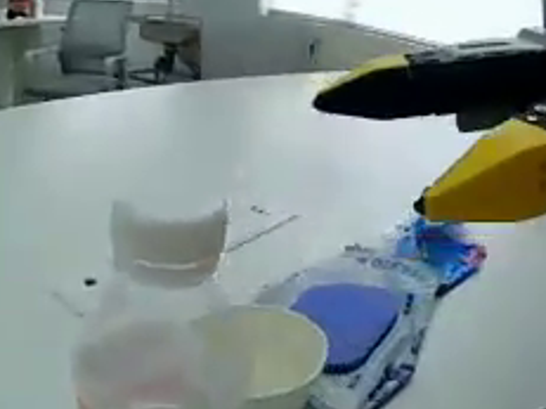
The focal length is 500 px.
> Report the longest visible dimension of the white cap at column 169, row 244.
3.1 cm.
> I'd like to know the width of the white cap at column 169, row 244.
Maybe 1.7 cm.
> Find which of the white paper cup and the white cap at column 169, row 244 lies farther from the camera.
That's the white paper cup.
